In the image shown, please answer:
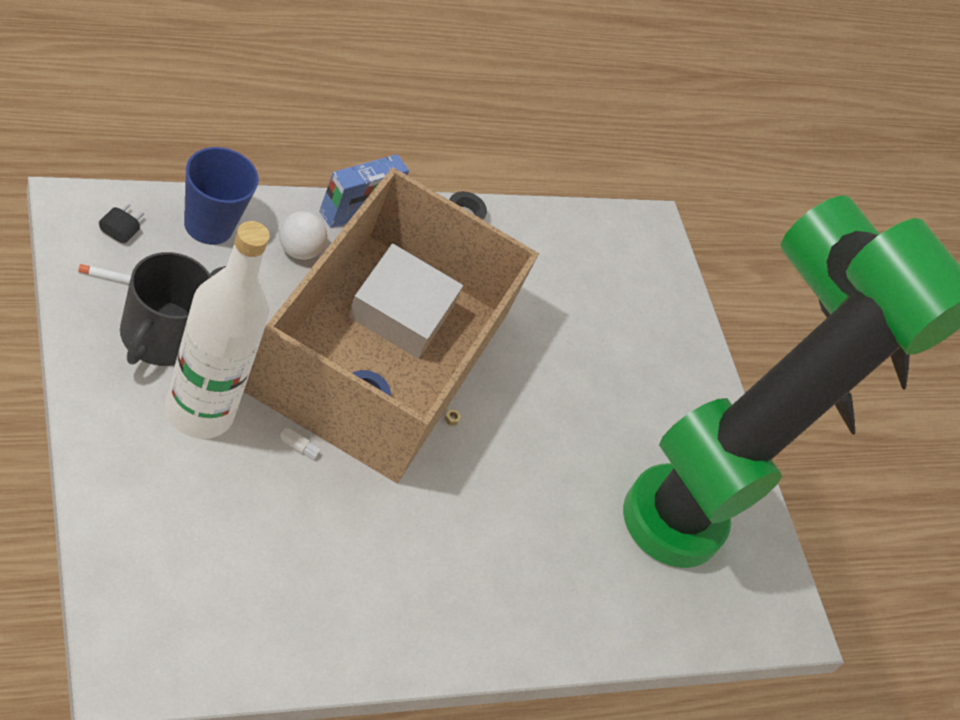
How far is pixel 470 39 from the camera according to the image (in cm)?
367.7

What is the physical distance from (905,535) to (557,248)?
1469 mm

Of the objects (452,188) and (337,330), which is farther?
(452,188)

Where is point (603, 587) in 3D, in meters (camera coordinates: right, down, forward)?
(0.136, 0.251, 1.759)

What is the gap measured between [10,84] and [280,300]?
61.68 inches

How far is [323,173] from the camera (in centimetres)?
329.0

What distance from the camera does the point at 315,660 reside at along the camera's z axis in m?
1.601

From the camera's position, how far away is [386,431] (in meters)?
1.701

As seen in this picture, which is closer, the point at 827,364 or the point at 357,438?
the point at 827,364

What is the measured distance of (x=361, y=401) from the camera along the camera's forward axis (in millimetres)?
1685

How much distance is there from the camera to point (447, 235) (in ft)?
6.210

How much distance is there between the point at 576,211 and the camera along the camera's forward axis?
2.092 m

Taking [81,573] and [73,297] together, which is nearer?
[81,573]

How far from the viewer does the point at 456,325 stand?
1.910 metres

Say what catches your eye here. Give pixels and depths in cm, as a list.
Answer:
- charger [120,224]: 181.9 cm
- box [355,188]: 190.0 cm

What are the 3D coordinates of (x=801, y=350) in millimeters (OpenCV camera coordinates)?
(331, -10, 1642)

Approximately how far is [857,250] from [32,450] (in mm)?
1588

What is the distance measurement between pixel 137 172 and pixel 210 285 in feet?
5.429
